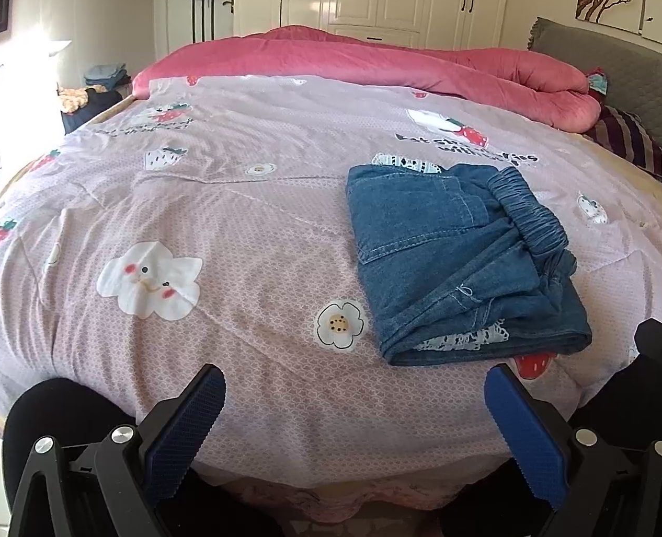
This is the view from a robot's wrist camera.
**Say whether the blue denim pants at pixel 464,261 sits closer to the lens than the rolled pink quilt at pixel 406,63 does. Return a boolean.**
True

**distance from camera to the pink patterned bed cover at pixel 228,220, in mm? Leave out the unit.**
277

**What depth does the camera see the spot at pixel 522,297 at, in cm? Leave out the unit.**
17.2

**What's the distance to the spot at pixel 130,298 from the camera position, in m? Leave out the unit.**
0.204

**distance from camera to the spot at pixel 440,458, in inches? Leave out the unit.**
7.9

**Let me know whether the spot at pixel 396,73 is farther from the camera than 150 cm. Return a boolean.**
False

